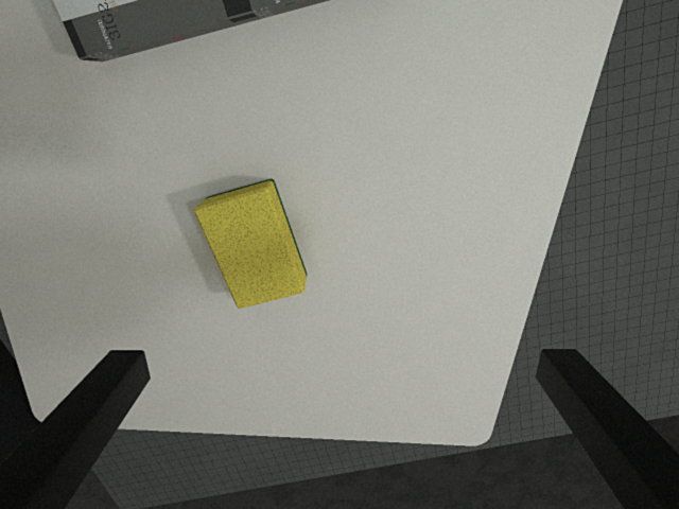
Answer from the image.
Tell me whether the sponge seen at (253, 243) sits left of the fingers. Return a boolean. True
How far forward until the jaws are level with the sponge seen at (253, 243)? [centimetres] Close to 18.0 centimetres.
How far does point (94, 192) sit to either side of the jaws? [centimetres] Close to 18.9 centimetres left.
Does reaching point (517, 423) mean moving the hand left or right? Pretty sure it's right.
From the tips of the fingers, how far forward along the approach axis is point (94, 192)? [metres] Around 0.210 metres forward.
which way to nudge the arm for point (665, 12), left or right I'd say right.
